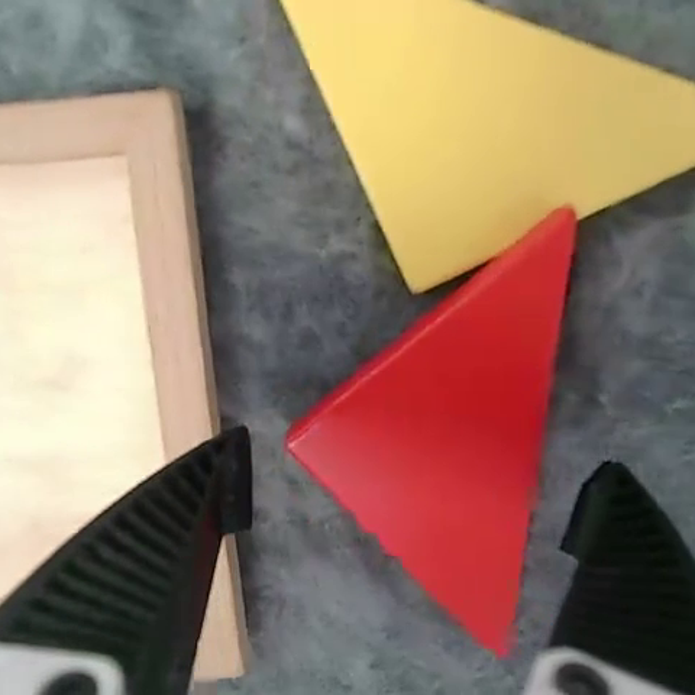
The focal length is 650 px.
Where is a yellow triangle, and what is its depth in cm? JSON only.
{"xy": [481, 122], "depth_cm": 11.6}
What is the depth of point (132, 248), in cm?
12.9
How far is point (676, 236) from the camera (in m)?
0.122
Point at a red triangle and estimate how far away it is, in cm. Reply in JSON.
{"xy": [426, 445], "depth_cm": 12.3}
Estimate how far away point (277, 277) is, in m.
0.130
